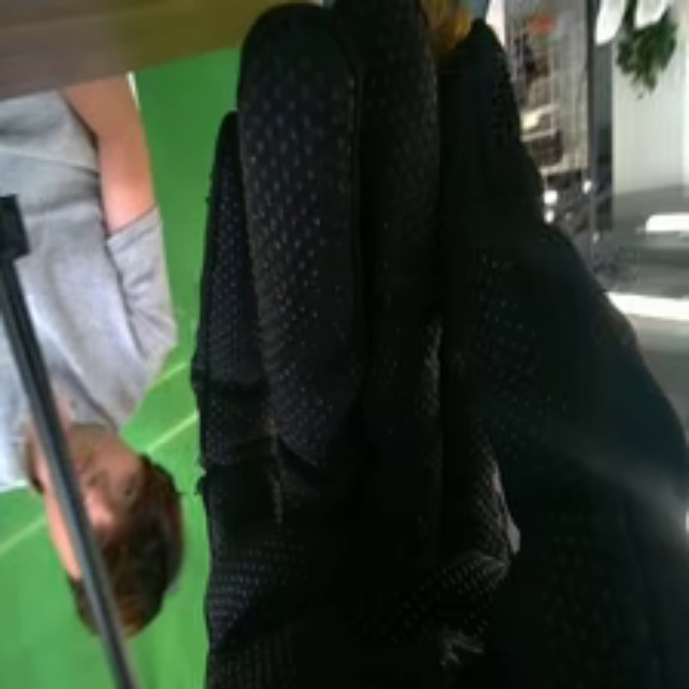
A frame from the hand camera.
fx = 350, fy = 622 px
Estimate how far point (192, 219) lies from point (50, 422) in the physical scene.
A) 59 cm
B) 117 cm
C) 15 cm
D) 30 cm
-> A
Please compute the straight-line distance between point (19, 598) and point (81, 496).
A) 385 cm
B) 775 cm
C) 191 cm
D) 95 cm
-> D
Report the depth value at point (59, 616).
A) 103 cm
B) 69 cm
-> A
Find the distance between point (50, 422) and the camera.
A) 34 cm
B) 70 cm
C) 8 cm
D) 16 cm
-> A
How far apart are point (81, 429) and point (59, 616) in real space, point to point?
A) 65 cm
B) 21 cm
C) 37 cm
-> A
Tell which is farther away: point (81, 496) or point (192, 219).
A) point (81, 496)
B) point (192, 219)
-> B
